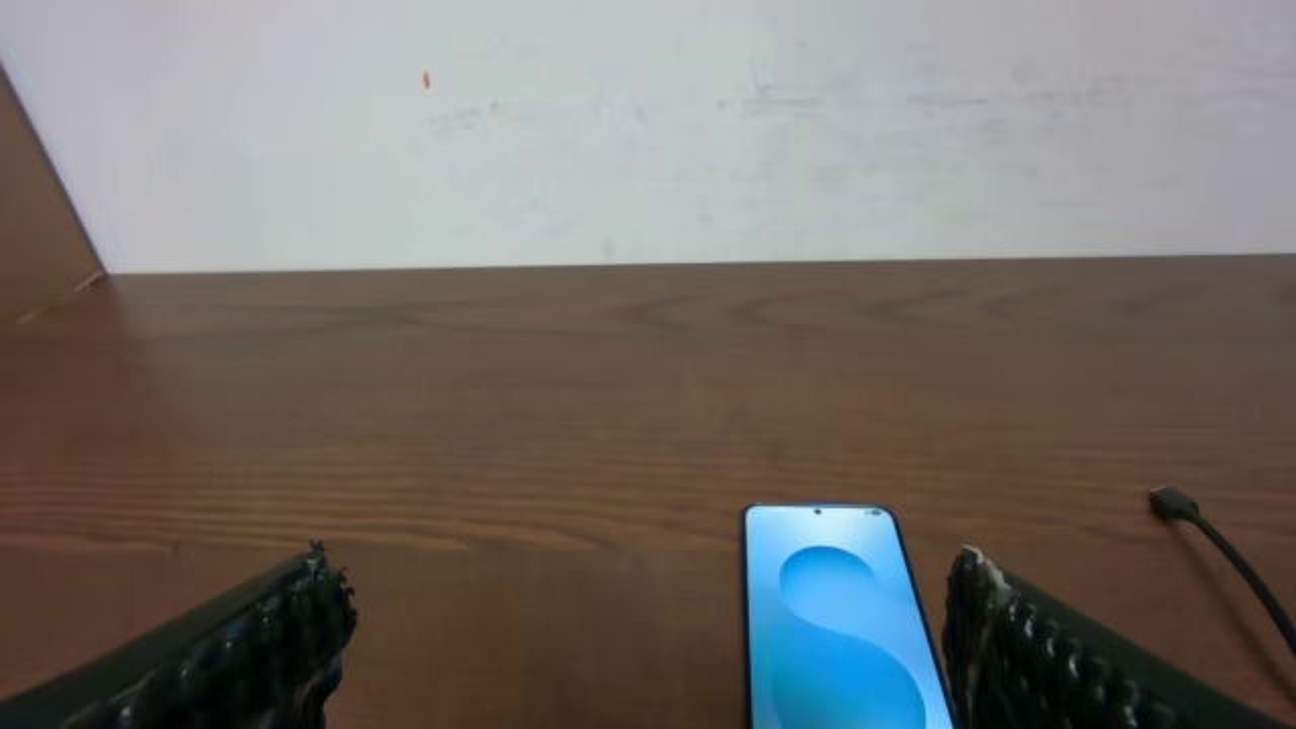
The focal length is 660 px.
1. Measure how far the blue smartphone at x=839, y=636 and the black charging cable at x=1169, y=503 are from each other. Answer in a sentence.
The straight-line distance between the blue smartphone at x=839, y=636 and the black charging cable at x=1169, y=503 is 0.195m.
